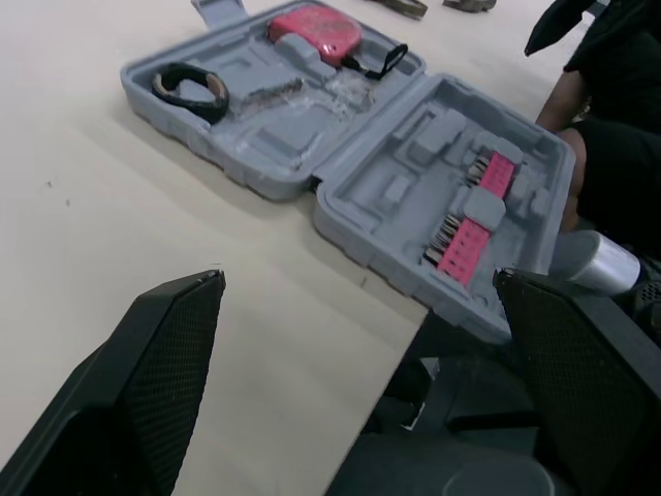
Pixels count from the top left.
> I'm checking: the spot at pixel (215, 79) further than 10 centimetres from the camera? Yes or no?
yes
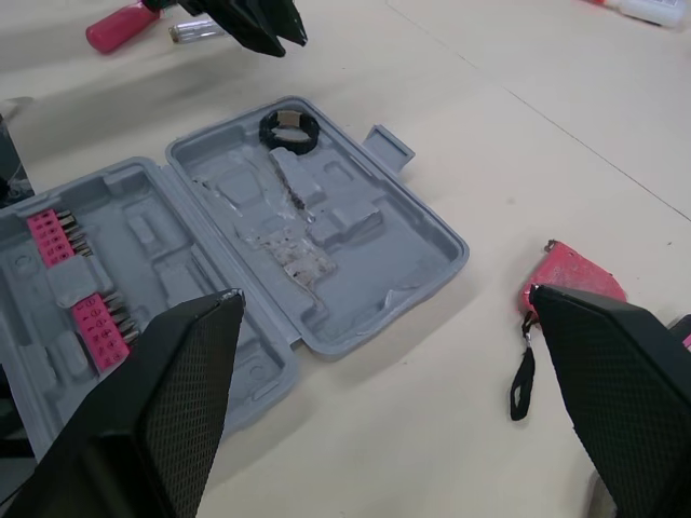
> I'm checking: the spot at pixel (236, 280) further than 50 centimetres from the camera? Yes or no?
no
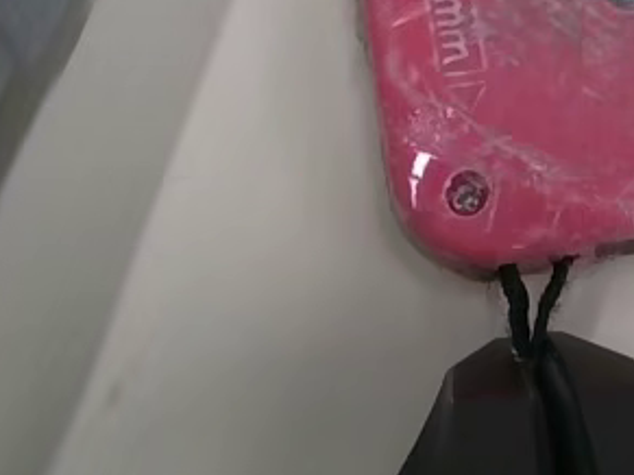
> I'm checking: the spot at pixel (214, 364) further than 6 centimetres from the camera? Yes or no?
yes
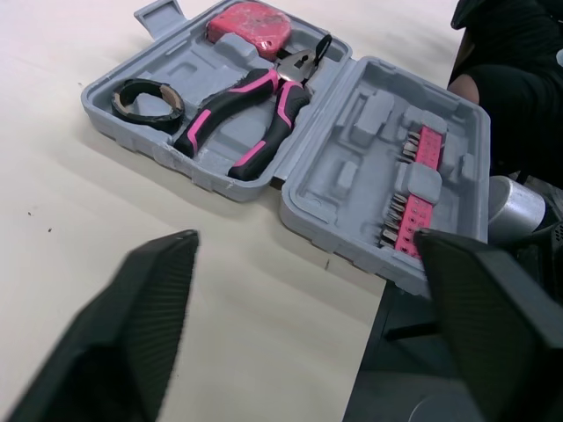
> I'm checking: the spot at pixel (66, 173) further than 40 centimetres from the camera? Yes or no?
no
